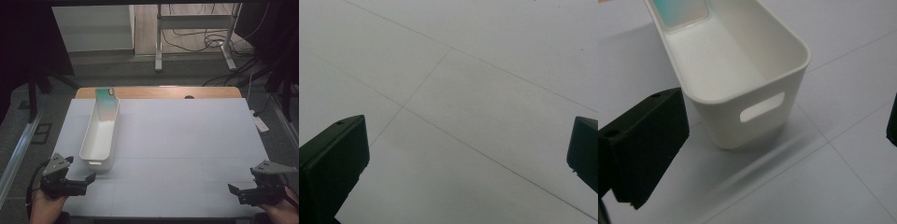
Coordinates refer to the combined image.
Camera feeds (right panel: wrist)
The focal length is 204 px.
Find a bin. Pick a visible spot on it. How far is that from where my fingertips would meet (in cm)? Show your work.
Where the fingertips would meet: pixel (783, 103), depth ≈ 10.8 cm
Bin: pixel (731, 70), depth ≈ 26.5 cm
Ahead = object depth - fingertip depth = 26.5 - 10.8 = 15.7 cm
Right of the fingertips ≈ -6.2 cm
Down from the fingertips ≈ -5.0 cm
Total distance = √(ahead² + right² + down²) = √(15.7² + (-6.2)² + (-5.0)²) = 17.6 cm
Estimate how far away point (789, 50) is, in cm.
17.9
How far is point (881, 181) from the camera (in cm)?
20.1
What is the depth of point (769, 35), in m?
0.200
